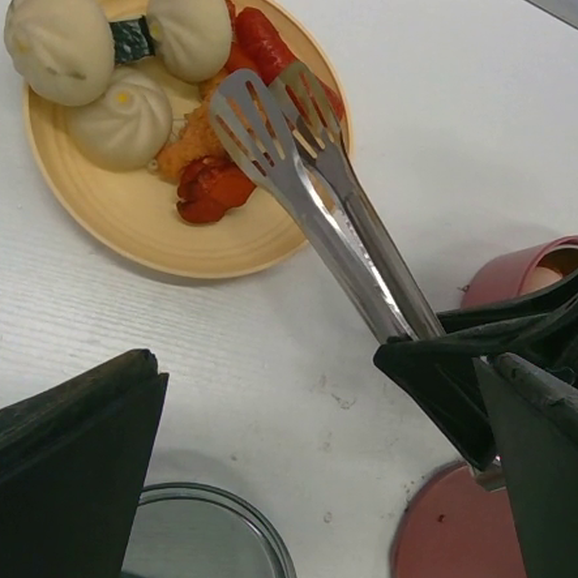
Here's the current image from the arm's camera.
Would the gripper still be short of the plate near 120,204 after advancing 3 inches in the direction it points?

yes

Relative to where the hand is now, is the plate near 120,204 left or right?

left

